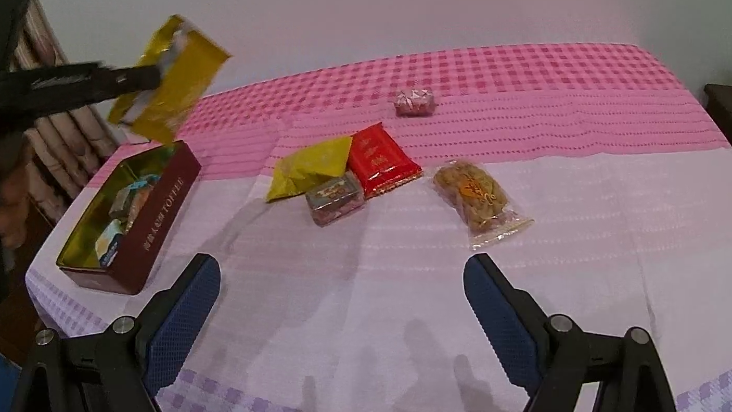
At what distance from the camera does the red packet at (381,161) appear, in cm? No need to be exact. 32
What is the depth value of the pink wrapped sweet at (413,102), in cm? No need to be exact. 38
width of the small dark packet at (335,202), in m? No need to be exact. 0.03
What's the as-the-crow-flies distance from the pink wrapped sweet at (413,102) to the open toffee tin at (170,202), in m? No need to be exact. 0.34
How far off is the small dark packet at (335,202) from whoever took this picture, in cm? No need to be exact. 29
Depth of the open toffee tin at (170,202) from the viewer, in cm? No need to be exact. 38
